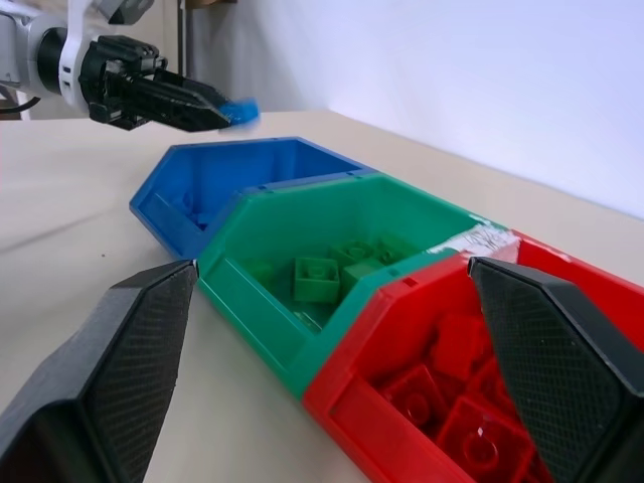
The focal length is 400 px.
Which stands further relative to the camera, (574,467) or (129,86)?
(129,86)

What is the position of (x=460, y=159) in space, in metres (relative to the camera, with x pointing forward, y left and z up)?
(0.733, -0.266, 0.150)

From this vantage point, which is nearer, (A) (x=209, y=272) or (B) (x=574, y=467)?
(B) (x=574, y=467)

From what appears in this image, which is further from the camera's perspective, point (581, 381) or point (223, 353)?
point (223, 353)

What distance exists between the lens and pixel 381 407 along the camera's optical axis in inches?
6.81

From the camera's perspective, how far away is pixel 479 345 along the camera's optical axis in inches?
8.36

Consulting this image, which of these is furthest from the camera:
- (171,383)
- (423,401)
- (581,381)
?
(423,401)

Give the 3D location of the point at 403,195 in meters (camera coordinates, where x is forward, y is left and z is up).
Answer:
(0.324, -0.070, 0.037)

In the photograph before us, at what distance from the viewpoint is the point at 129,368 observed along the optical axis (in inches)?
2.59

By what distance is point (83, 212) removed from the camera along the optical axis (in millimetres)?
388

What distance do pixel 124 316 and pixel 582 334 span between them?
0.076m

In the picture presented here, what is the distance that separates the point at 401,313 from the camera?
0.195 meters

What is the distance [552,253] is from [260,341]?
0.193 m

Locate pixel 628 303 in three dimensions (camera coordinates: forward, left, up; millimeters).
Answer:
(226, -179, -36)

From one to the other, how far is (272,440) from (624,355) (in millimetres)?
175

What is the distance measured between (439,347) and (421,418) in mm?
42

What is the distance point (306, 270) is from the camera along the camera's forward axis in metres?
0.292

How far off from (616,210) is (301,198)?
0.554m

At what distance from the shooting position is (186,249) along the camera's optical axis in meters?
0.271

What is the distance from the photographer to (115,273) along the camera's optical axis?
308mm

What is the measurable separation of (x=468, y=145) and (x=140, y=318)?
2.507 ft

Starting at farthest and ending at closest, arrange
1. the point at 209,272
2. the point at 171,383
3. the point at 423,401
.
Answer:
the point at 209,272
the point at 423,401
the point at 171,383

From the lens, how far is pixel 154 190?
326 millimetres
